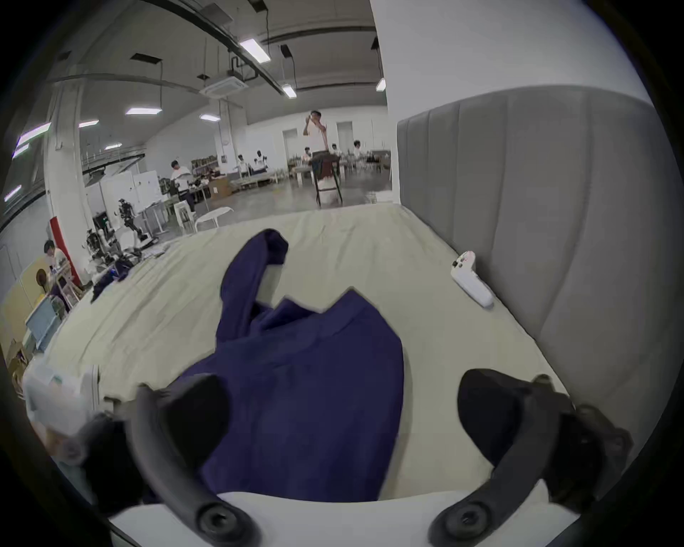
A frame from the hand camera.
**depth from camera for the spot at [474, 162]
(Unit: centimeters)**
About 31cm

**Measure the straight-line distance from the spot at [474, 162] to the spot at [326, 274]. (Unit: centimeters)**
About 40cm

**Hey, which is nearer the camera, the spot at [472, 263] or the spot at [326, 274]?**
The spot at [472, 263]

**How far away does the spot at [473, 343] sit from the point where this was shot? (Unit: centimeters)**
About 25cm

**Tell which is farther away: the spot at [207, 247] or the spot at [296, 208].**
The spot at [296, 208]

